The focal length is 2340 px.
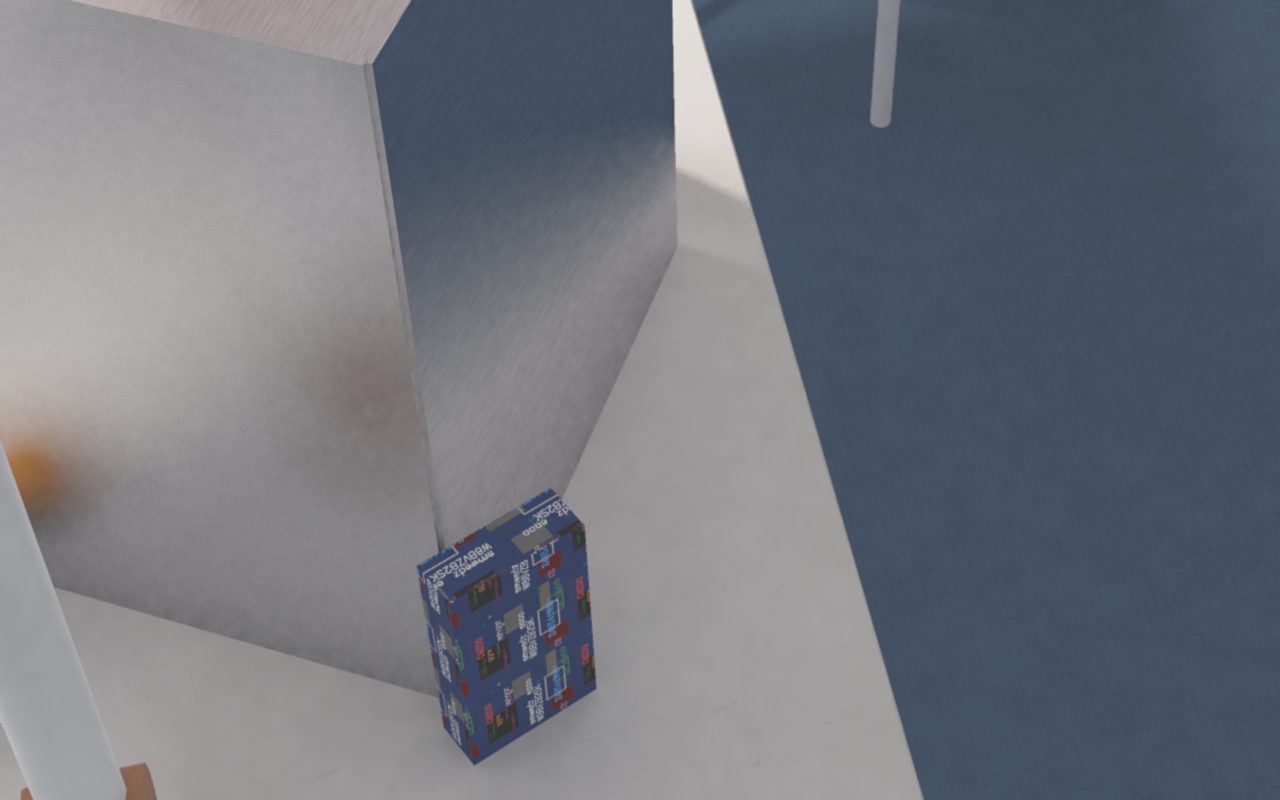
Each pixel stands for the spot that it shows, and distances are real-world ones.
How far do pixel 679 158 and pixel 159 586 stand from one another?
0.57 m

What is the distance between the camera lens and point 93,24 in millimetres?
1169

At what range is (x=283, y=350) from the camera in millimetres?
1326

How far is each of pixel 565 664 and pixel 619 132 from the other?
14.22 inches

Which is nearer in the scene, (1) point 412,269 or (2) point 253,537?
(1) point 412,269

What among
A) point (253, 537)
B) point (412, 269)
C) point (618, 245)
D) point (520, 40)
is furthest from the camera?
point (618, 245)

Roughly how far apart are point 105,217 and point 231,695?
1.364 feet

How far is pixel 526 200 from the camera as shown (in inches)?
55.87

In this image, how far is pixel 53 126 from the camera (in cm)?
124.2

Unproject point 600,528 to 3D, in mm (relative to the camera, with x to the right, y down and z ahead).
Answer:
(-28, 91, 1656)

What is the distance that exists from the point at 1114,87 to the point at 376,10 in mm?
2303

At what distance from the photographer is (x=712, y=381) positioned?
1741mm

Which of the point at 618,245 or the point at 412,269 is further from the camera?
the point at 618,245

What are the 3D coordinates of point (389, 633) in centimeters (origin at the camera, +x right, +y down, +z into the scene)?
(-16.4, 15.3, 152.7)

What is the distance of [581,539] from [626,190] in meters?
0.31

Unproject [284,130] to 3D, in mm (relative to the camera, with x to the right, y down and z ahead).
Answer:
(-180, -136, 1181)

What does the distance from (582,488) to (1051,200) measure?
1.63 metres

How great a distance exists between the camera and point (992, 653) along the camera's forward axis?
2.70 metres

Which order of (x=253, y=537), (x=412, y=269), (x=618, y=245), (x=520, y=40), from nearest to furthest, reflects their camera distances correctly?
(x=412, y=269)
(x=520, y=40)
(x=253, y=537)
(x=618, y=245)

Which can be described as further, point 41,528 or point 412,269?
point 41,528

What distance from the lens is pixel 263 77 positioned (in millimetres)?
1156

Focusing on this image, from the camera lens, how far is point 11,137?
1.26 meters

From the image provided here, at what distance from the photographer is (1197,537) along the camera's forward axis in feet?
9.17
